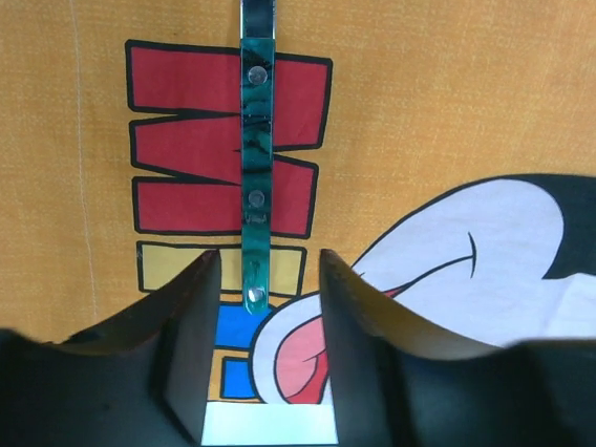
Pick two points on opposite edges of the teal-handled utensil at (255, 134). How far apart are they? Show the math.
Real span ≈ 1.1 cm
Edges: (241, 134), (272, 134)
Span in the image = 272 − 241 = 31 px
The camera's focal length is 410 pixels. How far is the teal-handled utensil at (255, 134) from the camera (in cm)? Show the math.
Depth = focal length × real span ÷ span in the image = 410 × 1.1 ÷ 31 = 14.5 cm
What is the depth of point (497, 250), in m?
0.192
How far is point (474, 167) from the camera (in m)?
0.173
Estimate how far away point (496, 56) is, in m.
0.153
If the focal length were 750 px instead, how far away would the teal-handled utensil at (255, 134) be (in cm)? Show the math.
Depth = focal length × real span ÷ span in the image = 750 × 1.1 ÷ 31 = 26.6 cm
